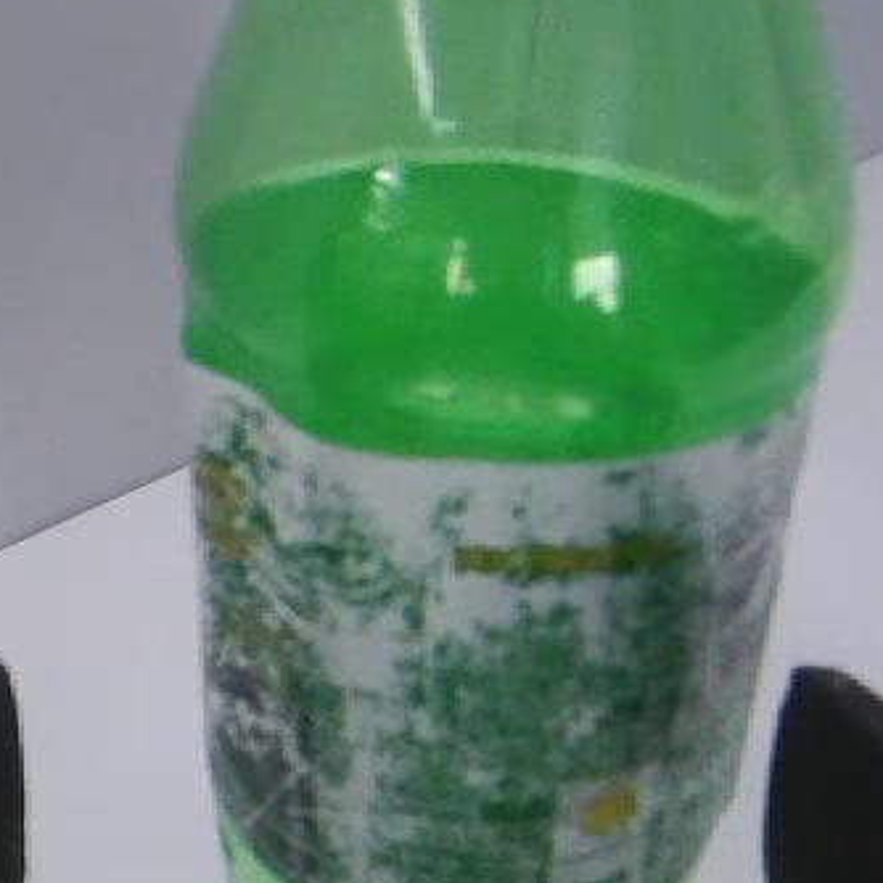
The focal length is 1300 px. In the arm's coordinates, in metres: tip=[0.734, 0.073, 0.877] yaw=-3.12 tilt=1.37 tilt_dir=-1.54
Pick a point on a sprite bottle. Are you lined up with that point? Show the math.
Sprite bottle: pixel (500, 485)
Spot straight below the gripper: (386, 753)
Offset right in the picture ≈ 0.010 m
Offset up in the picture ≈ 0.000 m
Picture right, in the arm's axes = (cos(yaw), sin(yaw)) = (cos(-3.12), sin(-3.12)) = (-1.000, -0.022)
Picture up, in the arm's axes = (-sin(yaw), cos(yaw)) = (0.022, -1.000)
Move = offset right · picture right + offset up · picture up = 0.010 · (-1.000, -0.022) + 0.000 · (0.022, -1.000) = (-0.010, 0.000) m
Target = tip + move = (0.734, 0.073) + (-0.010, 0.000) = (0.724, 0.073) m
Length of the move = √((-0.010)² + 0.000²) = 0.010 m
Lined up (within 0.02 m)? 0.010 < 0.02, so yes
